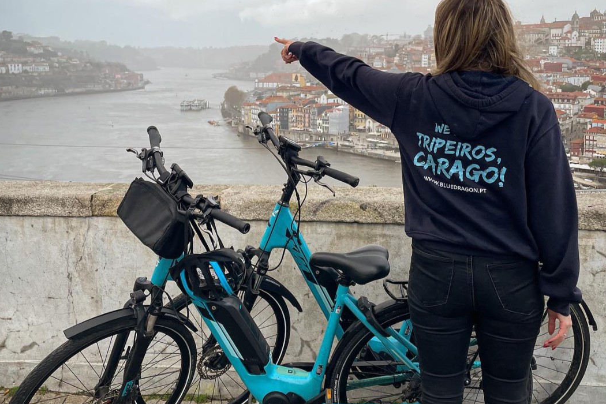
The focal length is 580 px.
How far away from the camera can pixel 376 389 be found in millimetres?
2856

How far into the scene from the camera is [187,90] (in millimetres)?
8673

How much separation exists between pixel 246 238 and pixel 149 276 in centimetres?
55

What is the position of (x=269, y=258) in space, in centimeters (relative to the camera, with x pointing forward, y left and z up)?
(281, 16, -27)

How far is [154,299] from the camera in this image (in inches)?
90.1

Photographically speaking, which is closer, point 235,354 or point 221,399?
point 235,354

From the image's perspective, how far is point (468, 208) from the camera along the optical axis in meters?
1.62

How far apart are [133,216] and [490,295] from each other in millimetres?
1271

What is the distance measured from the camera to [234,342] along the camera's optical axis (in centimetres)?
242

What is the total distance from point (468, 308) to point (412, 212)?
12.9 inches

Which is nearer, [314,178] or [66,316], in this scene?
[314,178]

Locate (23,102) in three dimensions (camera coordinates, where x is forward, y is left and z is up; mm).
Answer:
(7164, 3421, 1221)

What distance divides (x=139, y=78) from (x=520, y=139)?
803 centimetres

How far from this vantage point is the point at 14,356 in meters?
3.16

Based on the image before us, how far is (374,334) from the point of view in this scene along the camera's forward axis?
2.35 metres

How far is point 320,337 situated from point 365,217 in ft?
2.27

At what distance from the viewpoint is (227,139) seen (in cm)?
660

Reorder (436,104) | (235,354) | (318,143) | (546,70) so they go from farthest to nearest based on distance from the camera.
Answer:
1. (546,70)
2. (318,143)
3. (235,354)
4. (436,104)

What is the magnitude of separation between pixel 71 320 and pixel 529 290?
241 centimetres

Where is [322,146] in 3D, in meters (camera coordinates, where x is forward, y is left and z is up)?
(4.10, -0.14, 0.40)

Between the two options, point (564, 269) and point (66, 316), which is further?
point (66, 316)

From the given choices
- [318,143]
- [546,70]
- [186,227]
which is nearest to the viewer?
[186,227]

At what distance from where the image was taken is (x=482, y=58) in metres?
1.59
